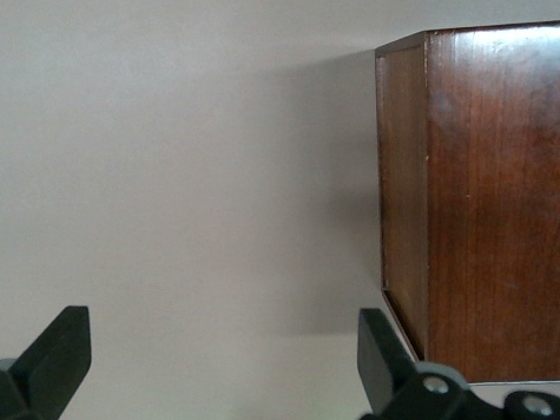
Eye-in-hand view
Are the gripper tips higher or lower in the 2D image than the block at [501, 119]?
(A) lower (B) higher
(A) lower

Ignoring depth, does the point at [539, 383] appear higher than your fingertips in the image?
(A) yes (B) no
(B) no

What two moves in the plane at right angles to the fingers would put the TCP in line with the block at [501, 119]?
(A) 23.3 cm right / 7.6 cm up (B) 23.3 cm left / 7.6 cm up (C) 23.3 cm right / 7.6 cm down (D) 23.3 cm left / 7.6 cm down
(A) 23.3 cm right / 7.6 cm up

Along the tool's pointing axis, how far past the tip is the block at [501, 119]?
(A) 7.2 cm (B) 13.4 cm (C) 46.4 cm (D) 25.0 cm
(D) 25.0 cm

